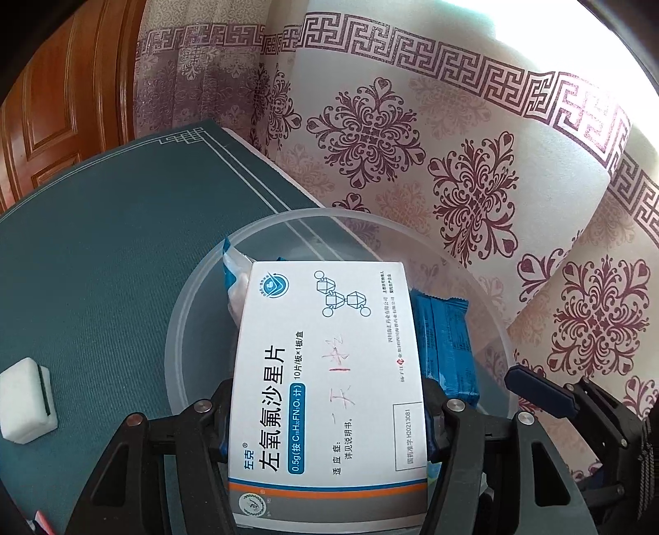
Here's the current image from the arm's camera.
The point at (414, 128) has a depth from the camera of 9.0 inches.
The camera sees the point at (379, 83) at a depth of 8.0 inches.
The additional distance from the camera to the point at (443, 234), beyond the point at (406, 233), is 1.6 inches.
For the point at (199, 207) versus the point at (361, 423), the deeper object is the point at (199, 207).
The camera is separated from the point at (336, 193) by 12.4 inches.
